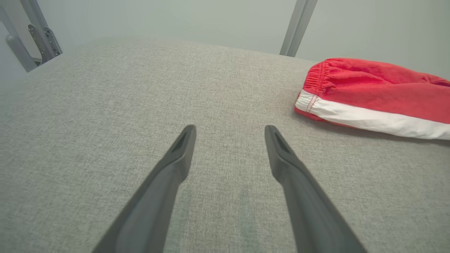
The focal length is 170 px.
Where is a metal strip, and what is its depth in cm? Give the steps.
Position in the image: (297, 25)
Edge pixels: (289, 23), (305, 30)
Apparent size = sqrt((305 - 289)**2 + (30 - 23)**2) = 17 px
Real size ~ 6.8 cm
Depth = focal length * real size / apparent size = 170 * 6.8 / 17 = 68.0 cm
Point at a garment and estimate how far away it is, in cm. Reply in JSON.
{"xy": [367, 95], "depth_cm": 19.1}
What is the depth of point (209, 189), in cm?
14.4
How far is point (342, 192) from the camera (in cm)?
15.4
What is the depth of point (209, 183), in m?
0.147
